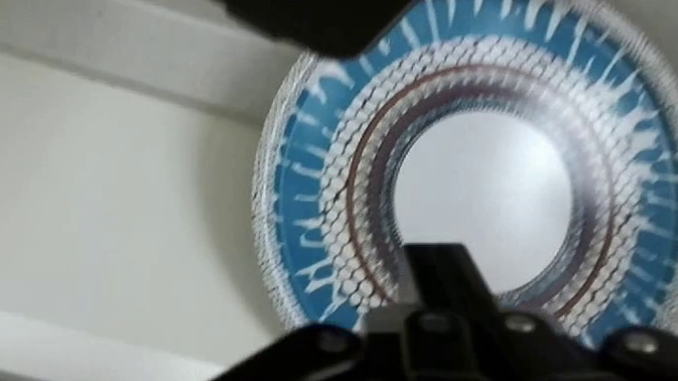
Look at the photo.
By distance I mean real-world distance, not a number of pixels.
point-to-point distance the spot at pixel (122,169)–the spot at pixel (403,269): 55.1 cm.
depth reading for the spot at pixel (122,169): 66.4 cm.
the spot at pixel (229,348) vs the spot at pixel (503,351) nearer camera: The spot at pixel (503,351).
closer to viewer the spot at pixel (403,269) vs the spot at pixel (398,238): The spot at pixel (403,269).
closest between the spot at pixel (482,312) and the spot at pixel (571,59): The spot at pixel (482,312).
